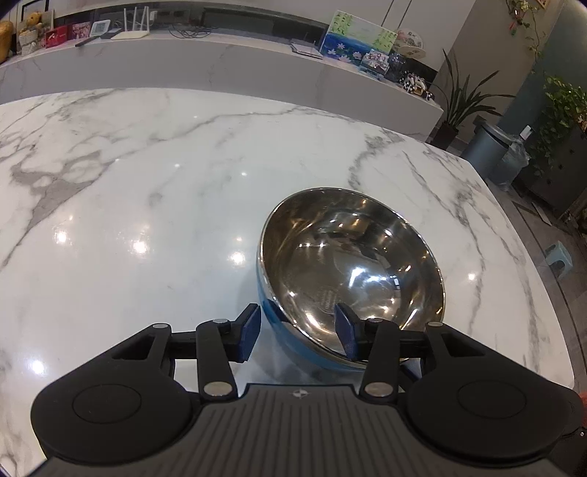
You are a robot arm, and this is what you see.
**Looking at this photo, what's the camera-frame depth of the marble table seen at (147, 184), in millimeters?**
Depth: 242 mm.

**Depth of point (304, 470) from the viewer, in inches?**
The camera is 1.5 in from point (304, 470).

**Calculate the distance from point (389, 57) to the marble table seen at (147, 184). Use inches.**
61.9 in

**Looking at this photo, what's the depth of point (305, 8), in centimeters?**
I'd say 104.9 cm.

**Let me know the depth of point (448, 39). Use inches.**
Depth: 45.1 in.

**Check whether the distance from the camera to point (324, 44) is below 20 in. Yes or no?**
no

